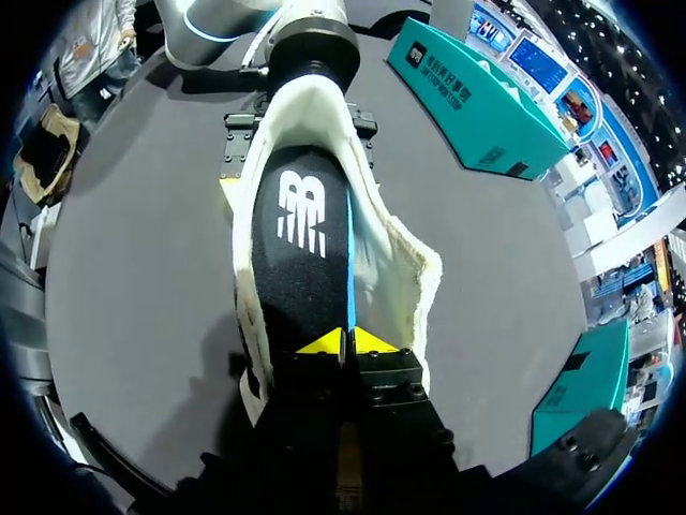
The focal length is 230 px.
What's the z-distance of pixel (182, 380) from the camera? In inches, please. 4.7
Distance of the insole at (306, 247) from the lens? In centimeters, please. 11.9
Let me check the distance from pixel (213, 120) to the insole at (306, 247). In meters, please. 0.235
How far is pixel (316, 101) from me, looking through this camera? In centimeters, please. 9.6
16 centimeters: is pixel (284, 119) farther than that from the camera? No.
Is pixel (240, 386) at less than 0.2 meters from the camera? Yes.
